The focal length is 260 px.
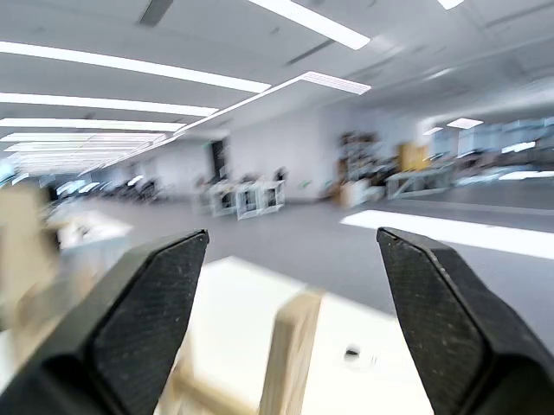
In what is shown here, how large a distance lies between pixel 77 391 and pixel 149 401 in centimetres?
2.0

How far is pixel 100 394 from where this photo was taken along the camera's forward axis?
6.4 cm

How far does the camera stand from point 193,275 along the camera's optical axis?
0.283 ft

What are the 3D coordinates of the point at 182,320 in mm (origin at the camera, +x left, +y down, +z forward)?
(32, 30, 78)

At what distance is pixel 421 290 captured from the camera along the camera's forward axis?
0.068m

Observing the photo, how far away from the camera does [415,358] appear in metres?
0.091

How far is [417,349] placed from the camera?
0.273 feet

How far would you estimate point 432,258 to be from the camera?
0.066 metres

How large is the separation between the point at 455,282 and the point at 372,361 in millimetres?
456

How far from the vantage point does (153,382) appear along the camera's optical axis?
72 millimetres

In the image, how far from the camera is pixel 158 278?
0.224ft

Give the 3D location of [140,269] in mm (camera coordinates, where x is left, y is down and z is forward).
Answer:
(37, 12, 65)

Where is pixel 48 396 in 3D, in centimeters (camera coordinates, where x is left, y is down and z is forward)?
(5.3, 3.9, 5.7)

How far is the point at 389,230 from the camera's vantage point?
10.0cm
